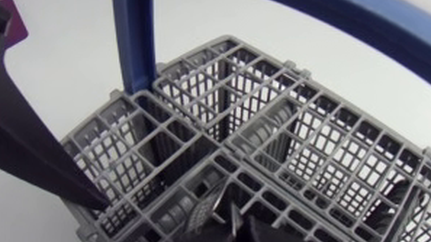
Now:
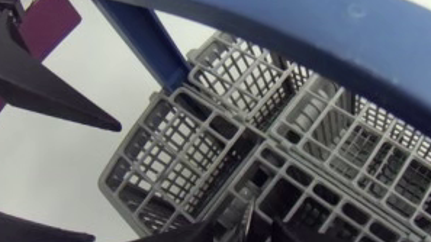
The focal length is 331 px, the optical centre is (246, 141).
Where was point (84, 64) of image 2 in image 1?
[22, 79]
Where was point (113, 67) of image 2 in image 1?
[51, 88]
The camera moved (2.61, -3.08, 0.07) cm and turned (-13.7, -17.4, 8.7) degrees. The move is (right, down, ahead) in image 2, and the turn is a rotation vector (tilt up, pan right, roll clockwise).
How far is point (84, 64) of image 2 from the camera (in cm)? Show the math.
In image 1: (22, 79)
Lens distortion: too large to triangulate
Depth ≈ 40.1 cm
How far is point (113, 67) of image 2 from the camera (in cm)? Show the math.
In image 1: (51, 88)
Lens distortion: too large to triangulate
Depth ≈ 37.8 cm
